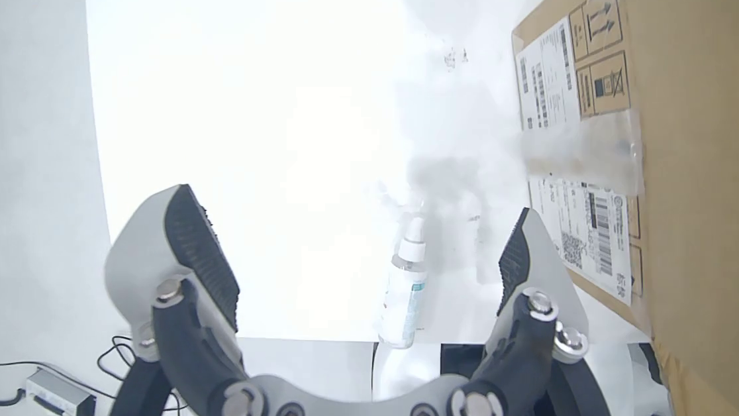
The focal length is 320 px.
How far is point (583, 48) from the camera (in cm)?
20.0
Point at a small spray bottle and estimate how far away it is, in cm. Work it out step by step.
Pixel: (404, 299)
Opposite edges: (391, 347), (422, 216)
Apparent span = √((422 - 391)² + (347 - 216)²) = 135 px
Physical span ≈ 14.1 cm
Distance from the camera = focal length × physical span / apparent span = 320 × 14.1 / 135 = 33.4 cm
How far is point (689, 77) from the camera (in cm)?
12.7
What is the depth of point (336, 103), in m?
0.330
